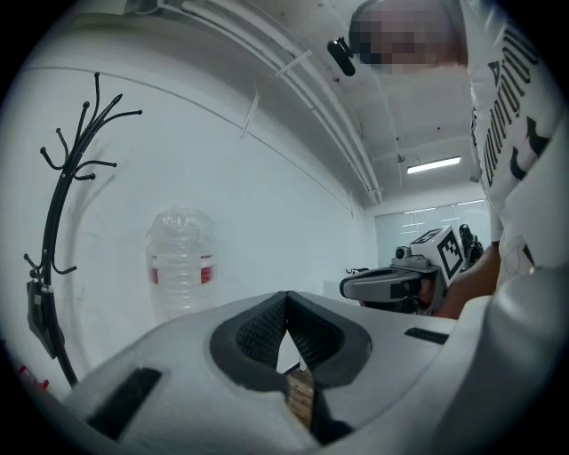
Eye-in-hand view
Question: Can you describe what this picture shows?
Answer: A fisheye view from a gripper shows a white-walled room, with a person partly in view at the right beside another gripper-like device.

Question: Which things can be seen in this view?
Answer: There is a black coat stand, a large clear plastic bottle, a grey and black gripper, a similar device with a patterned marker, a person and ceiling lights.

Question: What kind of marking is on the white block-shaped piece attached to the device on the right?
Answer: It has a black and white square pattern that looks like a fiducial marker.

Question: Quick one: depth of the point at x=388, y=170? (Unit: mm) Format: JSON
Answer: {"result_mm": 2929}

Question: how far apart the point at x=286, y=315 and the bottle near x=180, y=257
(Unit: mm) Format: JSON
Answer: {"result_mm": 439}

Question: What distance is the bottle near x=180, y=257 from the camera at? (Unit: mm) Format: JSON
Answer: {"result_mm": 367}

